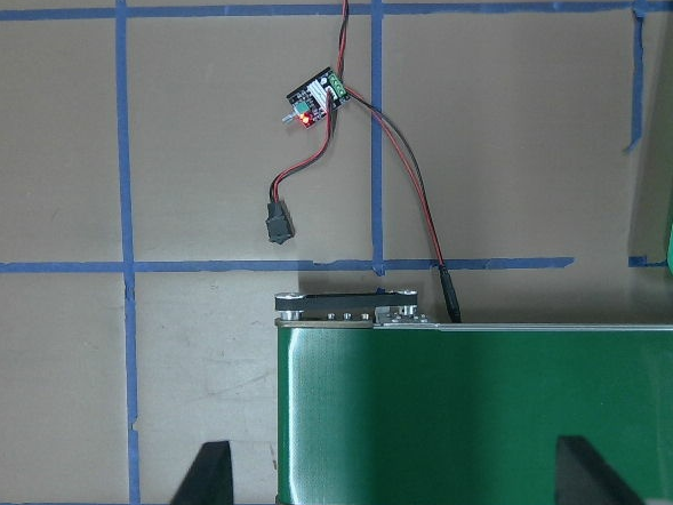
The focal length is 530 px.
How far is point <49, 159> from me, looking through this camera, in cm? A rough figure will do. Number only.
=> 52
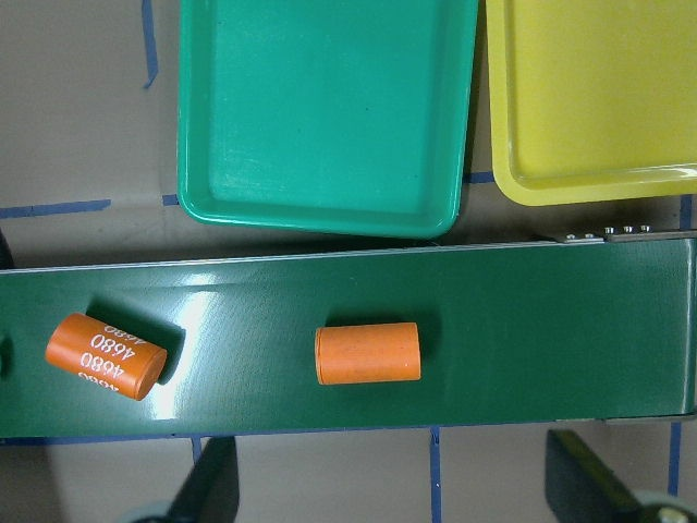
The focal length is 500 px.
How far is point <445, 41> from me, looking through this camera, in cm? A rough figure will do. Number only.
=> 45
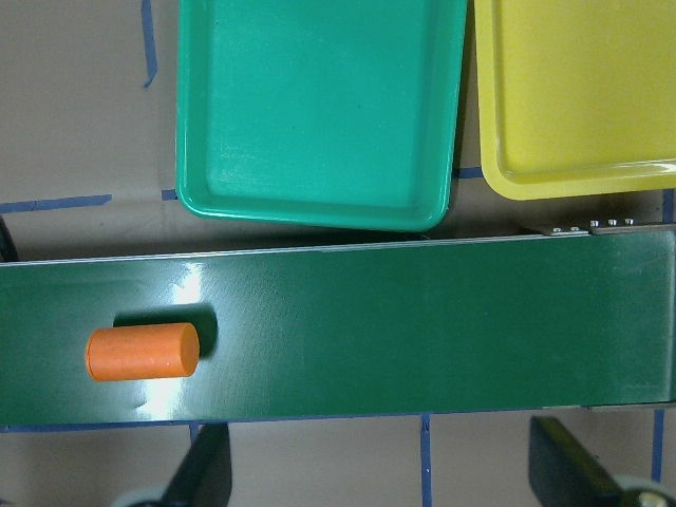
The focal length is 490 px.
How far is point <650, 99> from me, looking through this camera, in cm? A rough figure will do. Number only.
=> 45
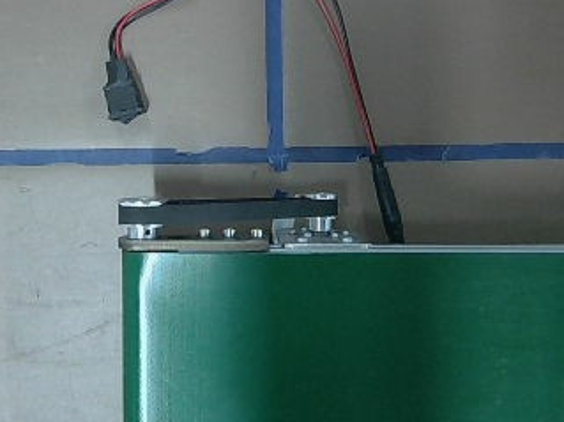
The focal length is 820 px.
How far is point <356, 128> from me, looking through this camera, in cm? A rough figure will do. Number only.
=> 51
